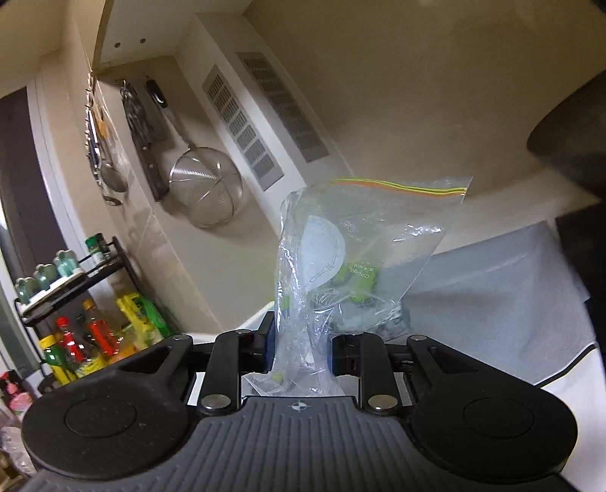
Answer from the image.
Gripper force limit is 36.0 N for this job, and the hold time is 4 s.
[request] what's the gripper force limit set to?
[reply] 36.0 N
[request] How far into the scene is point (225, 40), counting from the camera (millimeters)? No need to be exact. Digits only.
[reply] 496
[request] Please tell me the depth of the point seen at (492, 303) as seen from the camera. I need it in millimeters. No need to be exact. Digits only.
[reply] 250
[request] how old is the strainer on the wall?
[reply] Can't tell from the photo
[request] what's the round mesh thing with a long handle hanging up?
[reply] A strainer
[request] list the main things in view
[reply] Clear zip bag, black gripper, mesh strainer, hanging utensils, bottles on a black rack, wall vents, grey sheet
